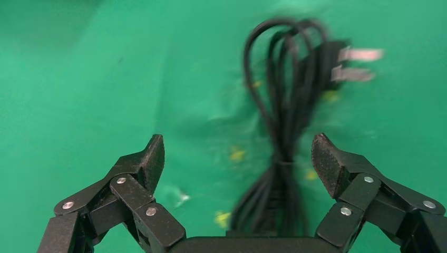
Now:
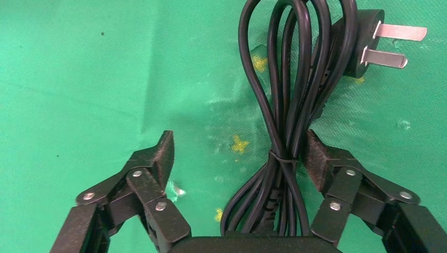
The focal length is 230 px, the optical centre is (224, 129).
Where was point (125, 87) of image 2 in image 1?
[137, 106]
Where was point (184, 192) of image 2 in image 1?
[188, 197]
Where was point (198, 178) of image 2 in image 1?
[199, 184]
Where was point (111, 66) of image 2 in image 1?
[126, 87]
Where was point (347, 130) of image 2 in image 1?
hidden
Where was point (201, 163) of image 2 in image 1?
[203, 171]
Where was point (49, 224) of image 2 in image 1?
hidden
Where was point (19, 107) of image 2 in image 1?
[38, 123]
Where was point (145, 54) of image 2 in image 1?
[156, 78]
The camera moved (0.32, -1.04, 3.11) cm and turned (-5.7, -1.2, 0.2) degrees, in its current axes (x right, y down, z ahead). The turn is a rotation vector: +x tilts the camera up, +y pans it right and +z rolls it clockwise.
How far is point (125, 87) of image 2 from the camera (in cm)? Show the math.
Same point in image 1: (137, 106)
Lens distortion: small
Corrected for the turn = (137, 106) rotated by (5.7, 1.2, -0.2) degrees = (141, 83)
Disparity in x = 141 - 125 = 16 px
Pixels from centre = 141 - 224 = -83 px
Depth = (focal length × move right - pixels from centre × move ahead) / disparity = (230 × 0.32 - (-83) × 3.11) / 16 = (73.6 - (-258.13)) / 16 = 331.73 / 16 = 20.7 cm
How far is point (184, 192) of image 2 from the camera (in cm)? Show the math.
Same point in image 1: (188, 197)
Lens distortion: small
Corrected for the turn = (188, 197) rotated by (5.7, 1.2, -0.2) degrees = (194, 173)
Disparity in y = 173 - 192 = -19 px
Pixels from centre = 173 - 129 = 44 px
Depth = (focal length × move down - pixels from centre × move ahead) / disparity = (230 × (-1.04) - 44 × 3.11) / (-19) = (-239.2 - 136.84) / (-19) = -376.04 / (-19) = 19.8 cm
